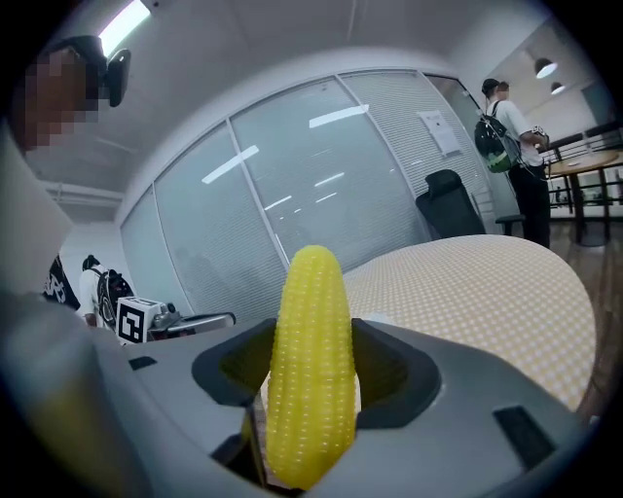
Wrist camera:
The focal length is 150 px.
> Is the black chair more than 300 millimetres from where the picture was taken?
yep
> What is the Euclidean distance between the spot at pixel (x=225, y=231) and the spot at pixel (x=435, y=314), in millimeters? No need to be exact. Leave out the unit.
1268
